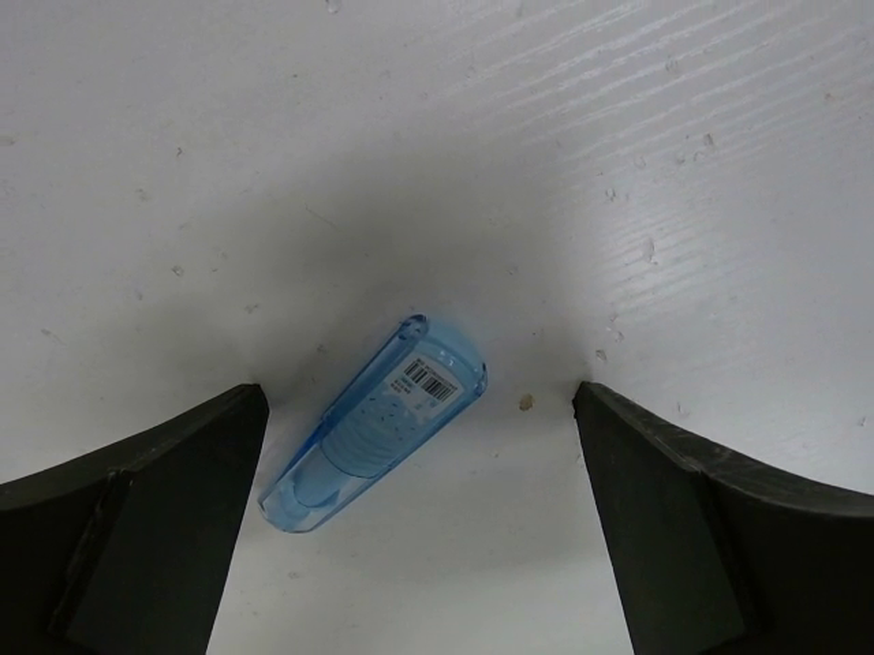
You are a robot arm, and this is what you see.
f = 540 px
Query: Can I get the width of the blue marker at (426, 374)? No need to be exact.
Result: approximately 1 inch
